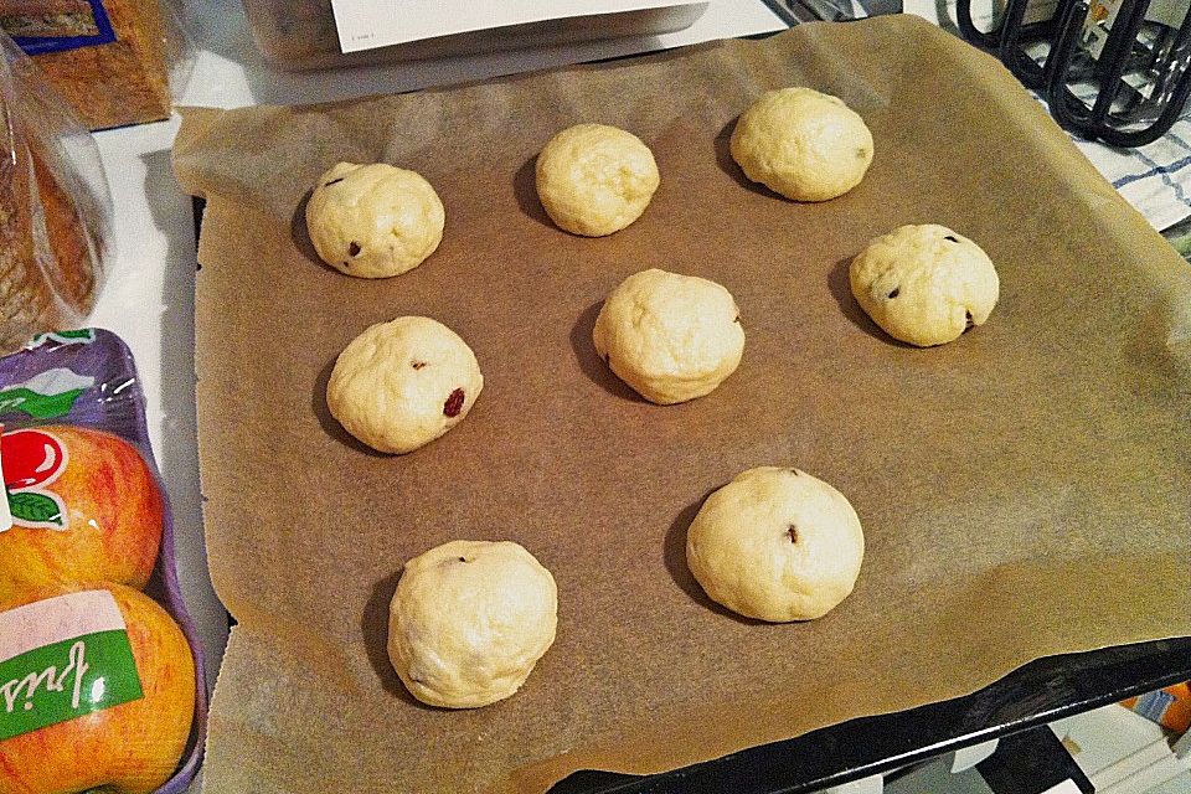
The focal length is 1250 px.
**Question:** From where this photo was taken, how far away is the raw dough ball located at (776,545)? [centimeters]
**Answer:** 49.0 cm

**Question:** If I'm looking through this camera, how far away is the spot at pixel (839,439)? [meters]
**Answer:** 0.546 m

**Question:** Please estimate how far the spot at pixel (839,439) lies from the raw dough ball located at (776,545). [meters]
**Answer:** 0.078 m

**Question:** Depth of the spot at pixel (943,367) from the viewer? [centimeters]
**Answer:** 57.1 cm

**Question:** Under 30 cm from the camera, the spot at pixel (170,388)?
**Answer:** no

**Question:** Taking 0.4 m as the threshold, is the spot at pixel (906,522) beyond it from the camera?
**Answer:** yes

